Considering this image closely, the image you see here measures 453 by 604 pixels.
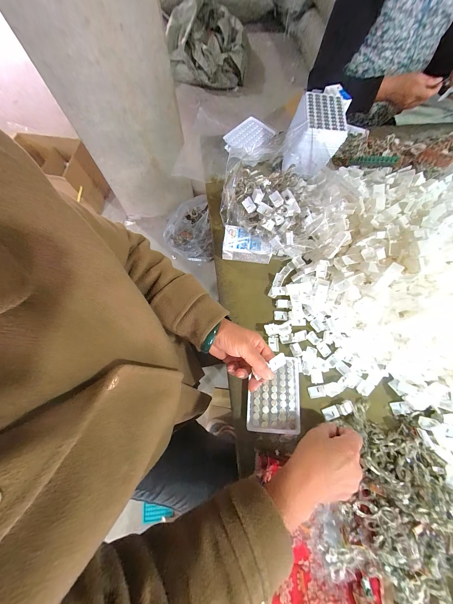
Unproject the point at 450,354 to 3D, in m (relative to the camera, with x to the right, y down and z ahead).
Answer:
(0.369, 0.087, 0.327)

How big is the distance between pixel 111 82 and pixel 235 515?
111.1 centimetres

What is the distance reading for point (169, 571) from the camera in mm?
191

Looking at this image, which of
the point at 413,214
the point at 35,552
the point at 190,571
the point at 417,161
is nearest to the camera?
the point at 35,552

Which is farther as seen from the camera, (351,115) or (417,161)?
(351,115)

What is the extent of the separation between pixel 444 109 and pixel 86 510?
209.9 centimetres

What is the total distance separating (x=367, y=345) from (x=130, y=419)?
0.40 meters

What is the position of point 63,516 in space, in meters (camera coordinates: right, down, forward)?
(-0.111, 0.146, 0.135)

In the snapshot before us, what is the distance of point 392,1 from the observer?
1.594 ft

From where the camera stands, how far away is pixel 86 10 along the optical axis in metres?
0.51

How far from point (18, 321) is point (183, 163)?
24.07 inches

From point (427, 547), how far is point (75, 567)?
1.521ft

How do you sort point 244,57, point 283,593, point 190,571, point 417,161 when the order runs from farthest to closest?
point 244,57, point 417,161, point 283,593, point 190,571

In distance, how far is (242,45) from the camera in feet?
4.05

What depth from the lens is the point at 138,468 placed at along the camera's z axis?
0.19 meters

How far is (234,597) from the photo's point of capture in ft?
0.60

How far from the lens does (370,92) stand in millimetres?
591

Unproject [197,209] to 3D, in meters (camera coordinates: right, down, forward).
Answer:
(-0.171, -0.538, 1.155)

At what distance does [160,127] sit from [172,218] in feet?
1.25

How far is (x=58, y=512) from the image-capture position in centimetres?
13.5

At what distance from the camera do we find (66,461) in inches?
6.01

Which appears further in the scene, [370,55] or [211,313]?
[370,55]

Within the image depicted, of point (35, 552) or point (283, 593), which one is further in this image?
point (283, 593)
